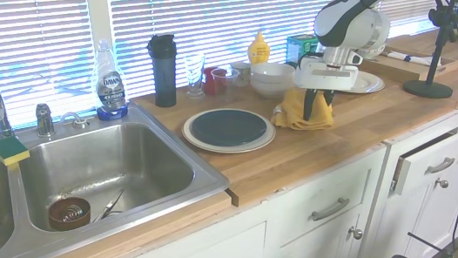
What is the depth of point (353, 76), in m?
0.975
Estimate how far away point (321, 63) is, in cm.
91.9
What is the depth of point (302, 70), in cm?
91.2
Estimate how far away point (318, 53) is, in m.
0.924
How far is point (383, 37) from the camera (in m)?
0.803
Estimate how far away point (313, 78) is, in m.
0.928
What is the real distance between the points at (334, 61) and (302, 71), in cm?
8.7
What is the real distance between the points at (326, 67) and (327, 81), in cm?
4.3
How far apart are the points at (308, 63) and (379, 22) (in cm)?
18.3
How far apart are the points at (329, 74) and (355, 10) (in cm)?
24.8
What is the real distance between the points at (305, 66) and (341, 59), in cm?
9.7
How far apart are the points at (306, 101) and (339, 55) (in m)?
0.152
